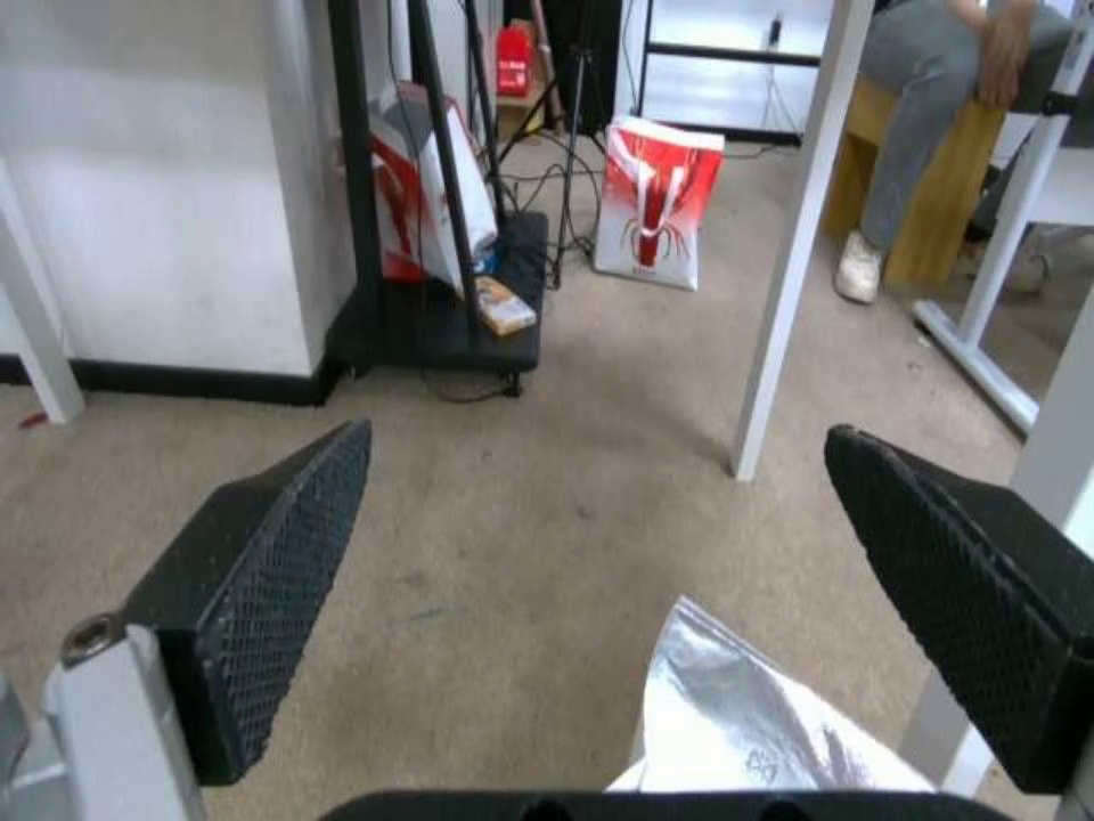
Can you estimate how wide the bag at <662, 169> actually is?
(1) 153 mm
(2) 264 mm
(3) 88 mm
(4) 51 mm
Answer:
2
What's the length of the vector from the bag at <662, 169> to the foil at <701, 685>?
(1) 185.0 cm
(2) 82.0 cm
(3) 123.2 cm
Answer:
3
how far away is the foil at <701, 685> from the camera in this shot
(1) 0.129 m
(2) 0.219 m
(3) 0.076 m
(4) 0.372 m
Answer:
4
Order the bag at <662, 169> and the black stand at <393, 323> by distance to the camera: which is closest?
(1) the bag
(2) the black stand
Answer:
2
